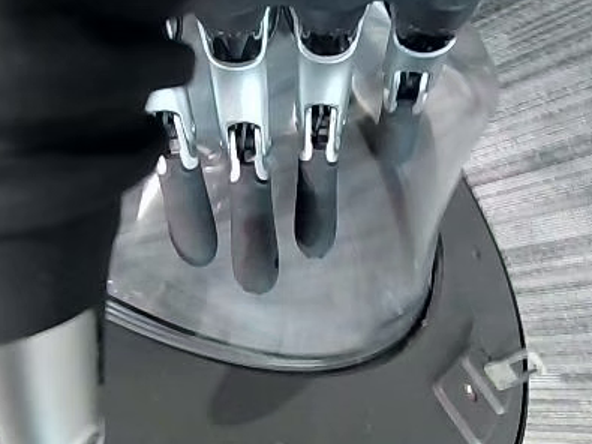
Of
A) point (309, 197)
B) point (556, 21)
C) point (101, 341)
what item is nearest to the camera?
point (101, 341)

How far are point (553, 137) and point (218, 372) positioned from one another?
20.29 inches

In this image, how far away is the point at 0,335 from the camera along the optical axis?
0.169 ft

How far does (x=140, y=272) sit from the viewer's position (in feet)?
0.592

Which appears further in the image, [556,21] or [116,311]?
[556,21]

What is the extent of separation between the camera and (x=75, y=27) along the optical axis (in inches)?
1.75

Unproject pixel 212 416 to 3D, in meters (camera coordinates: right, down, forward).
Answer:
(-0.032, 0.074, 0.175)

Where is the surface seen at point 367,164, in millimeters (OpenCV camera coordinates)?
(30, -24, 202)

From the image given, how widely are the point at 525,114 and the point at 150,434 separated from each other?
0.552 m

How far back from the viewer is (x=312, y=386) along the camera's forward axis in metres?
0.210

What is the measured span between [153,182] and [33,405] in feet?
0.416

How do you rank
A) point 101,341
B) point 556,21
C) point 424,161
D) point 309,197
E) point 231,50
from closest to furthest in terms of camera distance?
point 101,341 < point 231,50 < point 309,197 < point 424,161 < point 556,21

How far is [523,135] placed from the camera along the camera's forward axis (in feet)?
1.880

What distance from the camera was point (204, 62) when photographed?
0.429 feet

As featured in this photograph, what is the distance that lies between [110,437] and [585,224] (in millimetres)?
575

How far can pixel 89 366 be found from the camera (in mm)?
64

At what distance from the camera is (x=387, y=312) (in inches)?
9.31

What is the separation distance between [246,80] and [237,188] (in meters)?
0.040

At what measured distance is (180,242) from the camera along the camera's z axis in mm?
165

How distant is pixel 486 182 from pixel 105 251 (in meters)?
0.610

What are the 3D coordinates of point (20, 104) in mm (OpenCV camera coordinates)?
(-26, -11, 44)

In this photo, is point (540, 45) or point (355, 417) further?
point (540, 45)

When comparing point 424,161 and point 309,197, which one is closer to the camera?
point 309,197
